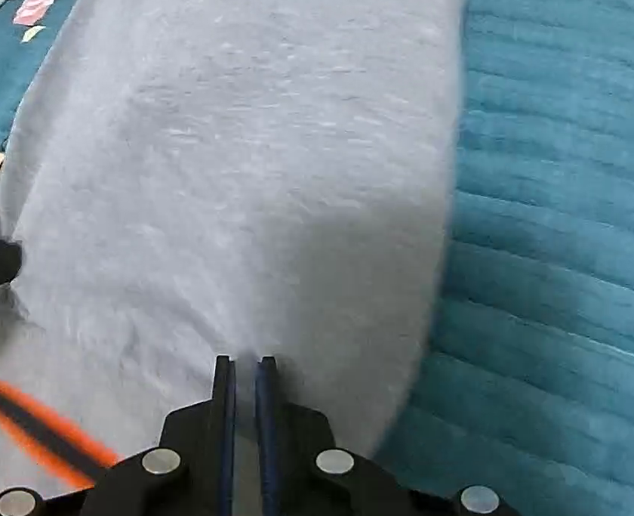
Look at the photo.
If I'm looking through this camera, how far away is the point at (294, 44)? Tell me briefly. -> 14.1 cm from the camera.
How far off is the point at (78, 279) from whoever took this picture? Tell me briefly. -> Around 15.0 cm.
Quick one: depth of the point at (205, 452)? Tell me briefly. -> 8.2 cm.
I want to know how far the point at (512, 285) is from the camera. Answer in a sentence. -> I'd say 13.4 cm.
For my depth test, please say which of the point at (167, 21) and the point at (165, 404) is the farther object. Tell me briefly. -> Probably the point at (167, 21).
